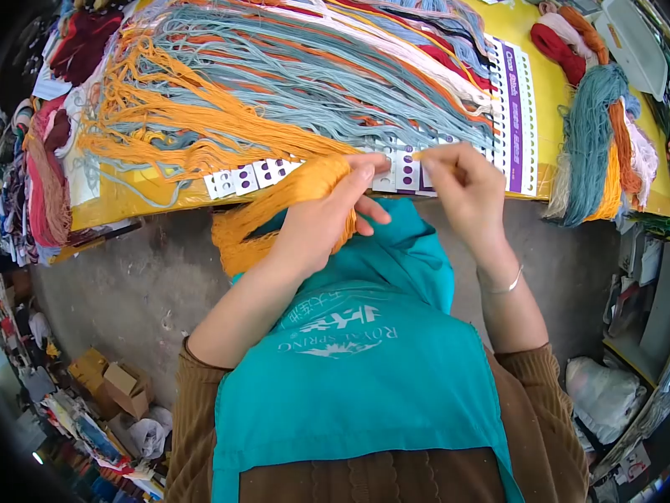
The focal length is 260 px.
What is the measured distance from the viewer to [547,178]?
0.903 feet

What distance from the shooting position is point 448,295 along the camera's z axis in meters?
0.43

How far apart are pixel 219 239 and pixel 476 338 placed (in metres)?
0.47

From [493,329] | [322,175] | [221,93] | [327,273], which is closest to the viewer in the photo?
[322,175]

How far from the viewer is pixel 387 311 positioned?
24.3 centimetres

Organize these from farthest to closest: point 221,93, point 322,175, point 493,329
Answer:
1. point 493,329
2. point 221,93
3. point 322,175

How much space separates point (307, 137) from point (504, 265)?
26.9 centimetres

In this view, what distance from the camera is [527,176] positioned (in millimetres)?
281

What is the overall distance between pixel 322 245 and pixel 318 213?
1.14 inches

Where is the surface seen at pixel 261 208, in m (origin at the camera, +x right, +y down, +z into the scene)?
(-0.091, -0.052, 0.306)

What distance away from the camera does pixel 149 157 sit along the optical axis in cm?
32.4

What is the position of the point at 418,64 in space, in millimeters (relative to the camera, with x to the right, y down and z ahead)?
(102, -235, 248)

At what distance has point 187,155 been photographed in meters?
0.32

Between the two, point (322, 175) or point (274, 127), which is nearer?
point (322, 175)

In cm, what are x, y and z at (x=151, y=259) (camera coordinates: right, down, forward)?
(-99.7, 4.7, 114.2)

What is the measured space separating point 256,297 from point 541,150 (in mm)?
424

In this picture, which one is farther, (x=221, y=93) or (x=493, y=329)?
(x=493, y=329)

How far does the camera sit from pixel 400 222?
432 mm

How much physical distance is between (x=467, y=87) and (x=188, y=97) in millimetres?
381

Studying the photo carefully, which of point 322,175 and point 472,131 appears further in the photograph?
point 472,131

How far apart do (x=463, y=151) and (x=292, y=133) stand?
0.648 feet

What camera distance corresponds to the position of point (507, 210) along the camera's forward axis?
3.025 feet

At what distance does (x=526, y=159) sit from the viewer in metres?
0.28
